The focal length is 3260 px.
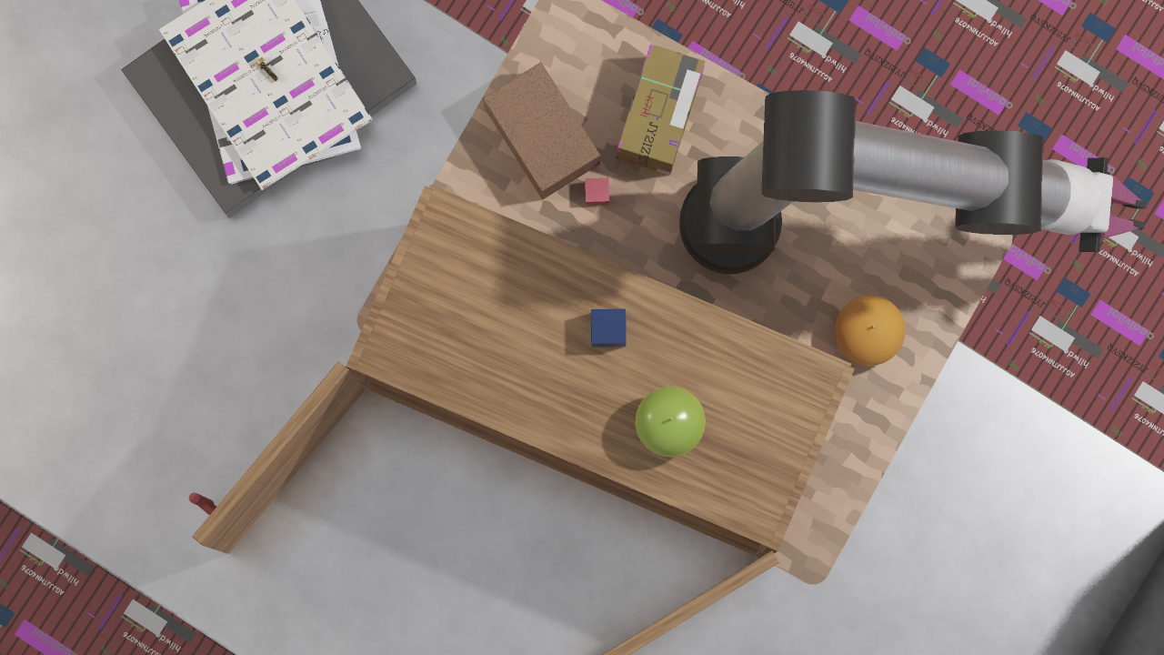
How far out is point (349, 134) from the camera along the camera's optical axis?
3.495m

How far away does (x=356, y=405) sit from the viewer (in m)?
3.515

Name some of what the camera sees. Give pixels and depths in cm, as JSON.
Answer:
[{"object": "book", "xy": [252, 96], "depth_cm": 348.8}, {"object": "box", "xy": [541, 130], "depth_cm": 348.1}]

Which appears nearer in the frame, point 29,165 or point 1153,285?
point 29,165

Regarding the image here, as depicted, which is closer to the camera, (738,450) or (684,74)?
(738,450)

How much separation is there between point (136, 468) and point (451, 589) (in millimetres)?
362

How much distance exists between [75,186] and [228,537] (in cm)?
44.0

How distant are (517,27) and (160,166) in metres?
0.771

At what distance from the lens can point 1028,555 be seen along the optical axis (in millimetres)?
3500

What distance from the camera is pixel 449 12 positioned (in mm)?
4183

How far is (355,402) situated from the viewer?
3.511 metres

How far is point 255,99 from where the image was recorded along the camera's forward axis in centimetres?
348.7

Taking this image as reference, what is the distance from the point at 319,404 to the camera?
3261 mm

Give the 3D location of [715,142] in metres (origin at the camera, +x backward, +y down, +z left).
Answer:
(-3.545, -0.201, -0.145)

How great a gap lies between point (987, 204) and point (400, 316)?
59.5 centimetres

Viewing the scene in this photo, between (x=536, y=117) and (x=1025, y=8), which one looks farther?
(x=1025, y=8)

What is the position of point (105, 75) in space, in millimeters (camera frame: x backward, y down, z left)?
(-3552, -274, 519)

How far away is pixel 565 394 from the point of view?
326.2 centimetres
